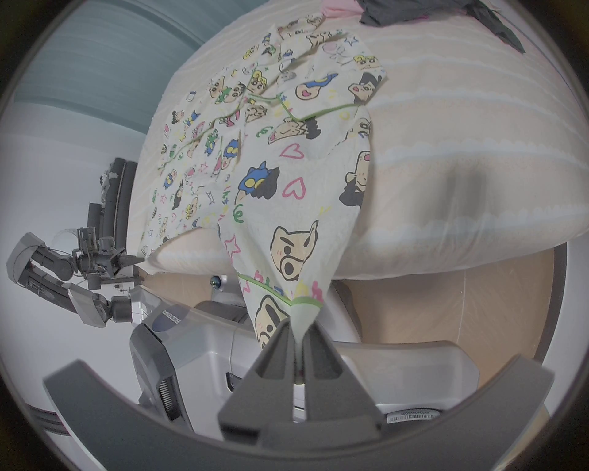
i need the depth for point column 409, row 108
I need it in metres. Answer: roughly 0.12 metres
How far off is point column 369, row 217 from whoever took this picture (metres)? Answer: roughly 0.13 metres
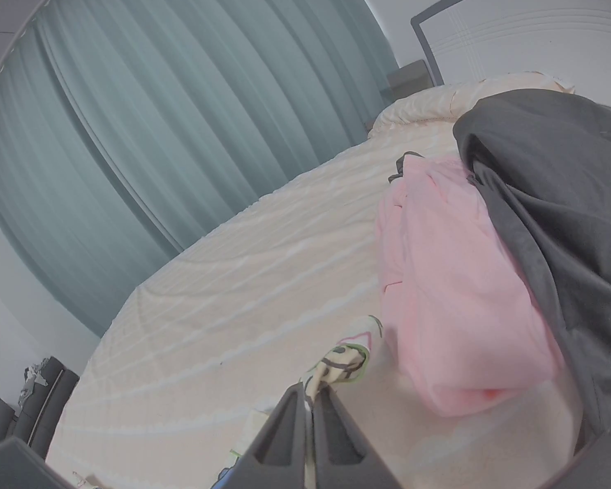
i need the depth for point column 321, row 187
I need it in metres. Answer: roughly 0.58 metres
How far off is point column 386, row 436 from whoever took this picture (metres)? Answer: roughly 0.09 metres
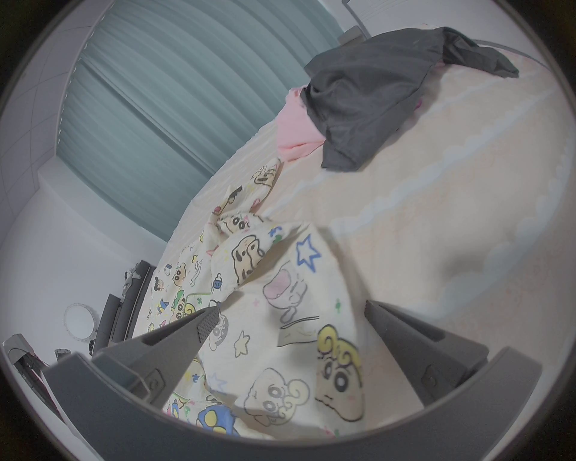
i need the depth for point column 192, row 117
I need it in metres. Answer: roughly 1.04 metres
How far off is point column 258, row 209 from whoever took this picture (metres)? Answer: roughly 0.22 metres
